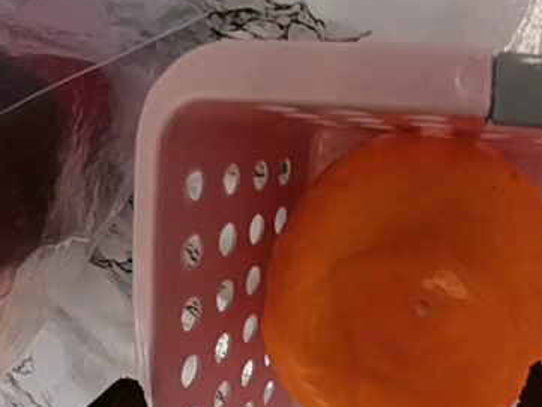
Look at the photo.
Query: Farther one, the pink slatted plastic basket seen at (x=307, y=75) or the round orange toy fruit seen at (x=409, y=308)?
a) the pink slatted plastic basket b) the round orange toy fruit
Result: b
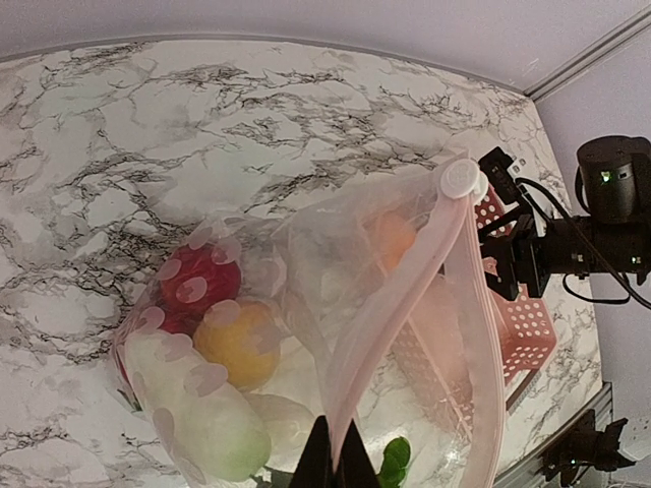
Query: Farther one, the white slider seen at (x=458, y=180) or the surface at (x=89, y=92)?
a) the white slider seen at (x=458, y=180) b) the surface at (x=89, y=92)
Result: b
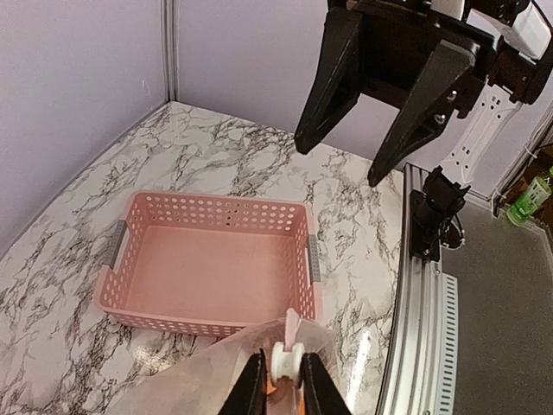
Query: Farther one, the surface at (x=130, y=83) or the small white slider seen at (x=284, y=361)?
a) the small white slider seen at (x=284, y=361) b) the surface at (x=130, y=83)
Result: b
